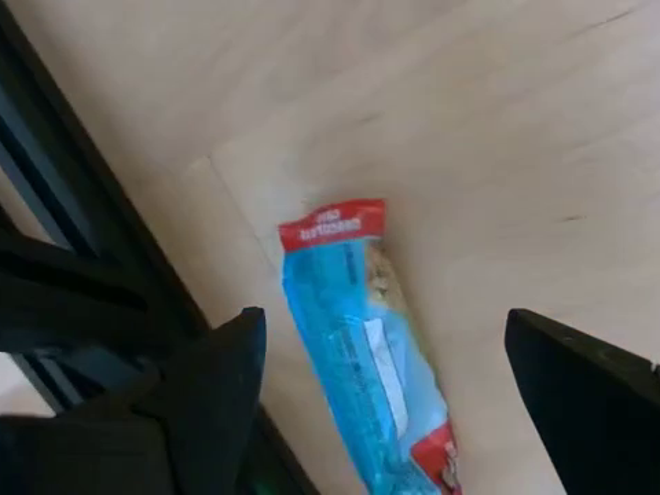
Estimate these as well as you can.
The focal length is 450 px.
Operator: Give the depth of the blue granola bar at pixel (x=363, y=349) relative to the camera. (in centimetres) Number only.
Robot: 12.8
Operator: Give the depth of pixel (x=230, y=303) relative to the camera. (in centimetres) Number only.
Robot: 16.8
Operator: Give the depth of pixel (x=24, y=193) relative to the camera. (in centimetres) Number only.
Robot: 15.0
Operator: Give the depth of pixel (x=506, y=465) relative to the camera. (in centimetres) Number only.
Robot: 16.4
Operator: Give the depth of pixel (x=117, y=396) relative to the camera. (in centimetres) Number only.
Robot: 6.3
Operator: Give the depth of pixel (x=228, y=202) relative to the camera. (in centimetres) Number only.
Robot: 15.3
